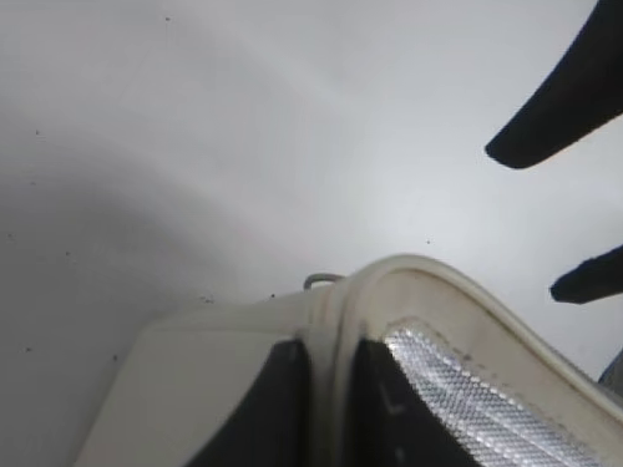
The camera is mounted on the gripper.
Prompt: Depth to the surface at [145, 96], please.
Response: 25.6cm

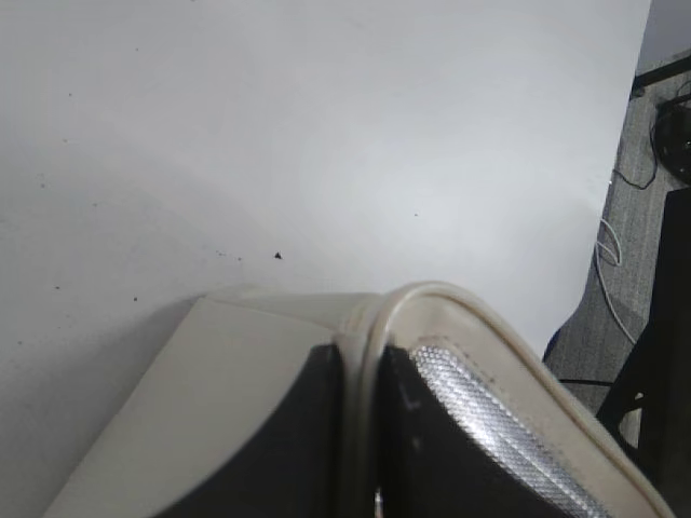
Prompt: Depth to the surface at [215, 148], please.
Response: 25.6cm

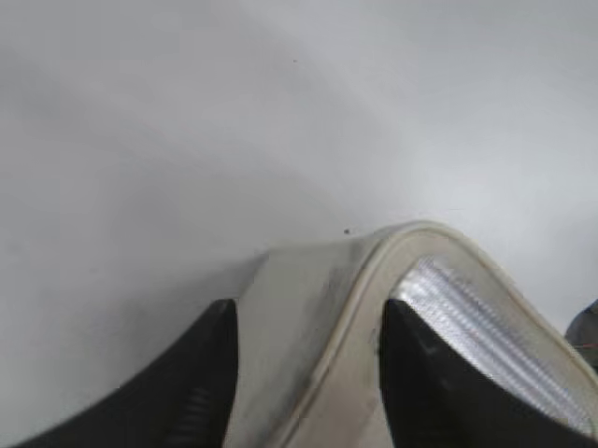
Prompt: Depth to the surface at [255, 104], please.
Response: 31.9cm

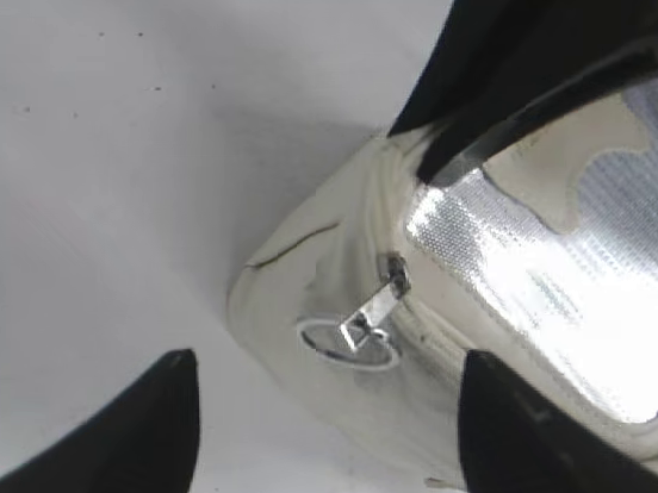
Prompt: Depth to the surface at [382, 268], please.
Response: 16.1cm

